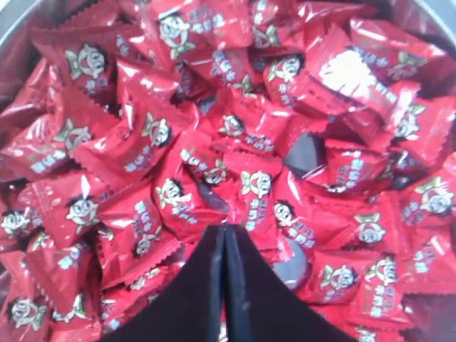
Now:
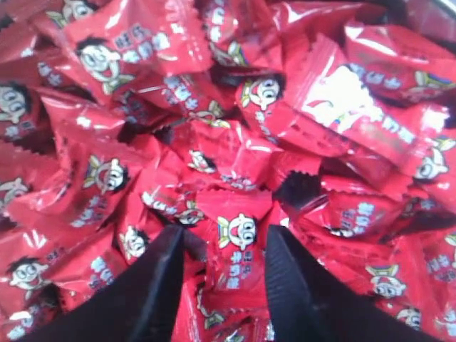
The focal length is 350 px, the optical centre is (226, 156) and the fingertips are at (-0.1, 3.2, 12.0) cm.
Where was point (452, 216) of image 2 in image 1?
[419, 174]
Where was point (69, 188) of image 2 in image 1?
[130, 134]
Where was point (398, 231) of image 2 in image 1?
[379, 191]
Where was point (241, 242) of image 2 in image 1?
[259, 191]
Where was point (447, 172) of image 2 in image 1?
[418, 130]
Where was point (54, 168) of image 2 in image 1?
[113, 123]
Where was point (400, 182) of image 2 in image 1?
[385, 138]
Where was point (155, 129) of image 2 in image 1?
[194, 100]
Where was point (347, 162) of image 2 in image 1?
[347, 121]
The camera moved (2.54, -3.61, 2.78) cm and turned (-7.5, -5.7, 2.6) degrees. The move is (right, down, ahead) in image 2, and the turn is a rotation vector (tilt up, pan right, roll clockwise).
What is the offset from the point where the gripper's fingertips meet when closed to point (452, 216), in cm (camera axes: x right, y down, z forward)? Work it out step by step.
In image 1: (419, 174)
Lens distortion: small
Corrected for the turn = (419, 174) rotated by (7.5, 5.7, -2.6) degrees = (468, 118)
Shift in y = 118 - 216 = -98 px
Pixels from centre = 118 - 156 = -38 px
Depth = (focal length * move down - pixels from centre * move ahead) / shift = (350 * (-3.61) - (-38) * 2.78) / (-98) = (-1263.5 - (-105.64)) / (-98) = -1157.86 / (-98) = 11.8 cm
Right of the camera ~ 7.5 cm
Down from the camera ~ 2.0 cm
Offset = (right, down, depth) - fingertips = (7.5, 2.0, 11.8) - (-0.1, 3.2, 12.0) = (7.6, -1.2, -0.2) cm
Would the fingertips close on that exact spot? no
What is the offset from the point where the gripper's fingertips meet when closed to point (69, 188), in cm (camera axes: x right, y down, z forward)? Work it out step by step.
In image 1: (130, 134)
Lens distortion: small
Corrected for the turn = (130, 134) rotated by (7.5, 5.7, -2.6) degrees = (163, 92)
Shift in y = 92 - 188 = -96 px
Pixels from centre = 92 - 156 = -64 px
Depth = (focal length * move down - pixels from centre * move ahead) / shift = (350 * (-3.61) - (-64) * 2.78) / (-96) = (-1263.5 - (-177.92)) / (-96) = -1085.58 / (-96) = 11.3 cm
Right of the camera = (x - centre x) * depth / focal length = (69 - 226) * 11.3 / 350 = -5.1 cm
Down from the camera = (y - centre y) * depth / focal length = (188 - 156) * 11.3 / 350 = 1.0 cm
Offset = (right, down, depth) - fingertips = (-5.1, 1.0, 11.3) - (-0.1, 3.2, 12.0) = (-5.0, -2.2, -0.7) cm
Would the fingertips close on that exact spot? no
